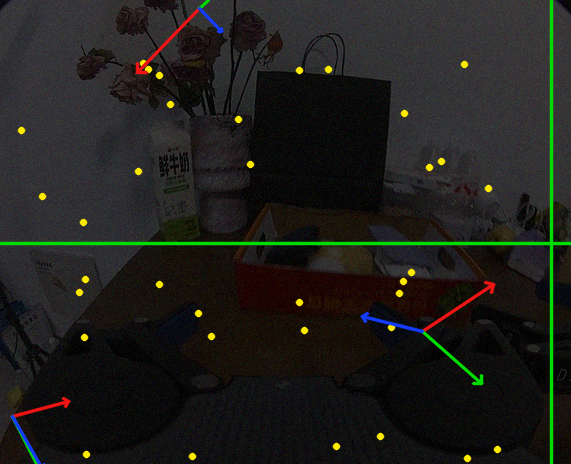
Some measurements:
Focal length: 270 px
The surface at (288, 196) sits 505 mm from the camera.
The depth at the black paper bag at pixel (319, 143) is 464 mm.
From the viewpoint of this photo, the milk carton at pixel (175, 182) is 455 mm away.
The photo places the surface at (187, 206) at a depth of 486 mm.
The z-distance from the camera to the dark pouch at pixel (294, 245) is 356 mm.
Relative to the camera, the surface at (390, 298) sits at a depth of 293 mm.
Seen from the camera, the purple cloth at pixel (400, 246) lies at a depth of 360 mm.
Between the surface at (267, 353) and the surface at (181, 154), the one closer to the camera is the surface at (267, 353).
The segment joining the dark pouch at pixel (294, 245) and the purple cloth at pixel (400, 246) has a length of 154 mm.
